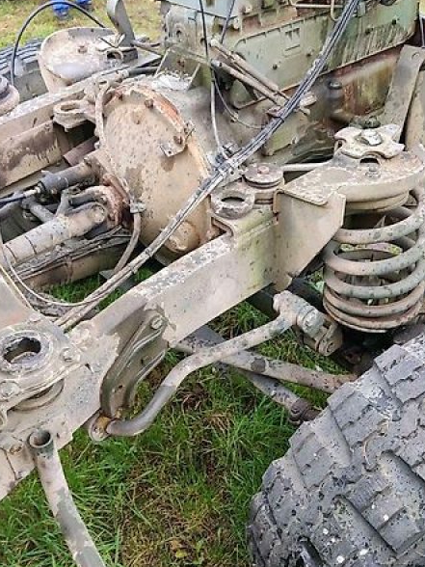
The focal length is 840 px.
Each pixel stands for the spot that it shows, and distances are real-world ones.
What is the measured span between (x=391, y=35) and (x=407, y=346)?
158 centimetres

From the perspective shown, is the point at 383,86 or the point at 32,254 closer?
the point at 32,254

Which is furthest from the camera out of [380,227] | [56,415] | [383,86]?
[383,86]

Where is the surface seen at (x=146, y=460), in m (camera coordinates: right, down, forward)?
(-0.25, 0.68, 3.20)

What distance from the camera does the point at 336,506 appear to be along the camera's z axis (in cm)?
216

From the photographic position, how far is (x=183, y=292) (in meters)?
2.38

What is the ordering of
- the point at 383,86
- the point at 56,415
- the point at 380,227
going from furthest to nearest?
1. the point at 383,86
2. the point at 380,227
3. the point at 56,415

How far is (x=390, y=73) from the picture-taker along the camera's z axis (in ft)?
11.3

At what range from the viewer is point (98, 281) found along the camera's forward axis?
4055 millimetres

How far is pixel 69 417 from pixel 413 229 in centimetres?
120

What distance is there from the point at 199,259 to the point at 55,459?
0.72 m

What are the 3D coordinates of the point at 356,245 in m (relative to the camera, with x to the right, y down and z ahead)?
(0.46, -0.12, 2.68)

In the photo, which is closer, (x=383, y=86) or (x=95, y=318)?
(x=95, y=318)

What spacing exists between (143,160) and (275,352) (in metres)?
1.18

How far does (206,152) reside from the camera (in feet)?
9.14

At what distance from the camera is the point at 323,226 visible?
2510 mm

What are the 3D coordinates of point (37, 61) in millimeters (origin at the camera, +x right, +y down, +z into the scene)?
(-881, -1116, 4232)

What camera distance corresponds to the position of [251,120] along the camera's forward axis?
299cm

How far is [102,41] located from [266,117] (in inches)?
46.0

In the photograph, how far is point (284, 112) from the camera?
2.69 meters

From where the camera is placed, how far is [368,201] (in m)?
2.54

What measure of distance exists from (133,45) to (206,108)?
86 cm

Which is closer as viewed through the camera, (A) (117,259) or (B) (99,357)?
(B) (99,357)
